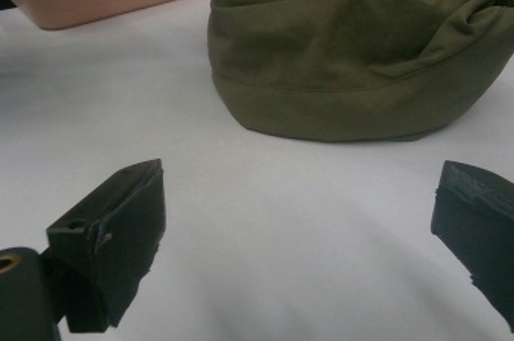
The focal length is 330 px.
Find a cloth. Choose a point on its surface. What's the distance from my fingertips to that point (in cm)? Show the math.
Where the fingertips would meet: at (291, 178), depth ≈ 11.2 cm
Cloth: at (354, 62), depth ≈ 19.9 cm
Ahead = object depth - fingertip depth = 19.9 - 11.2 = 8.7 cm
Right of the fingertips ≈ 4.5 cm
Down from the fingertips ≈ -6.6 cm
Total distance = √(ahead² + right² + down²) = √(8.7² + 4.5² + (-6.6)²) = 11.8 cm
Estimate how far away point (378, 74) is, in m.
0.199
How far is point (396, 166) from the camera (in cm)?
20.7
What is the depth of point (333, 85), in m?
0.204
